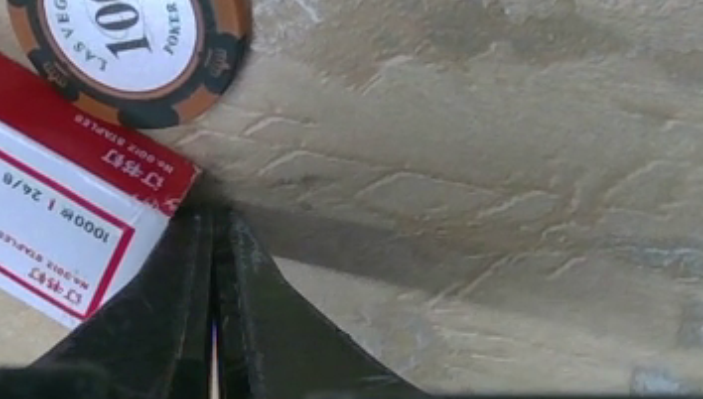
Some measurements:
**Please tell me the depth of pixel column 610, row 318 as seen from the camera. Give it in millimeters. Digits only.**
145

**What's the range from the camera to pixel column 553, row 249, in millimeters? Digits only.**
140

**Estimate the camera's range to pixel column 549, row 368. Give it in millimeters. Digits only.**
154

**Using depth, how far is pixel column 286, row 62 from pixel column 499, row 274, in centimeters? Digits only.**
4.9

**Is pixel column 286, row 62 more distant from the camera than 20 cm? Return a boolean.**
false

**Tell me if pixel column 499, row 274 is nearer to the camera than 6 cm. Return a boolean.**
false

